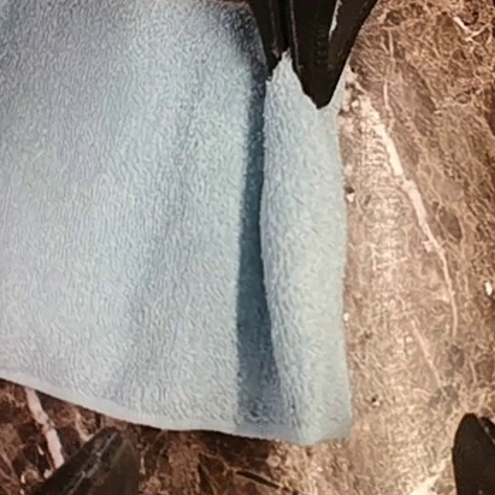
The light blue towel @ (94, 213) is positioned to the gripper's left.
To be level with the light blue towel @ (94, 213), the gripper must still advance 8.5 centimeters.
